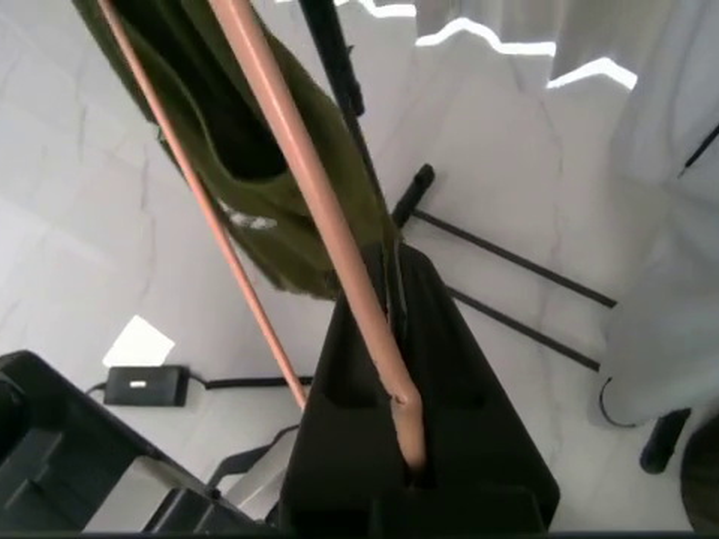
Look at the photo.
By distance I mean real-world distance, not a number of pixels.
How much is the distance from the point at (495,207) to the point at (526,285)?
0.21 meters.
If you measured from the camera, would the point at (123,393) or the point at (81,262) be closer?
The point at (123,393).
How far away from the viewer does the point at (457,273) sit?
1.18 meters.
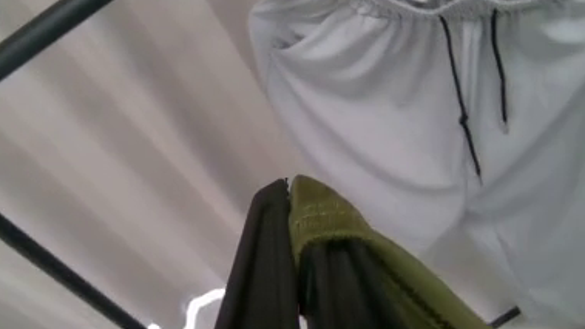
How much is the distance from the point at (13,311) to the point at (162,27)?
0.86 meters.
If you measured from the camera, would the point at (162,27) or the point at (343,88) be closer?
The point at (343,88).
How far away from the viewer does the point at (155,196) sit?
1.28 meters.
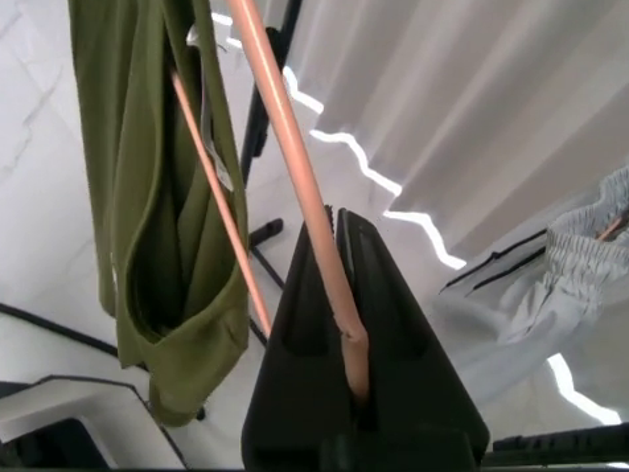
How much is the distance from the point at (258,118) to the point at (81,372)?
0.75 meters.
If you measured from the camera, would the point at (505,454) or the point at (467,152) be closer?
The point at (505,454).
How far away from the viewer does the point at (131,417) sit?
0.77 meters.
